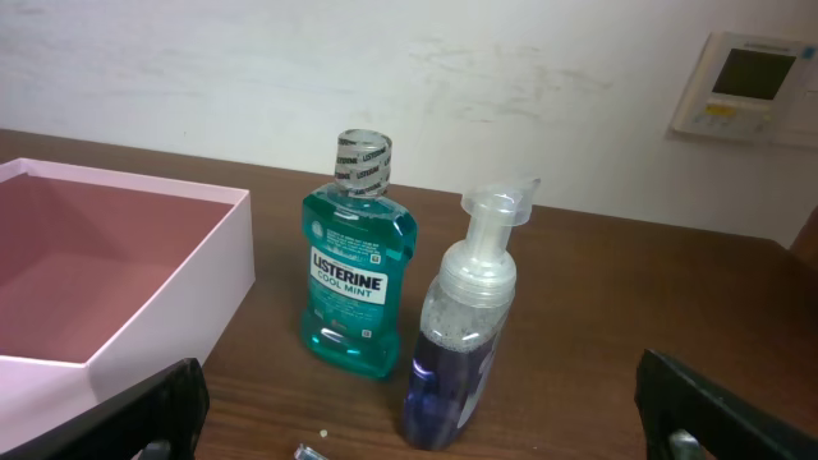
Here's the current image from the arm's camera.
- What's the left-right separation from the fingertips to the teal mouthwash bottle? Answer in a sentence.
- The sideways correction needed to align the end effector with the teal mouthwash bottle is 0.028 m to the left.
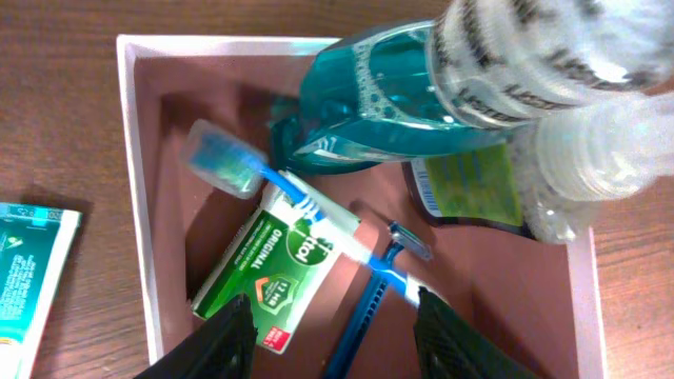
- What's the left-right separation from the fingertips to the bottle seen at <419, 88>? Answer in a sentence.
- The sideways correction needed to align the end effector with the bottle seen at <419, 88> is 0.020 m to the right.
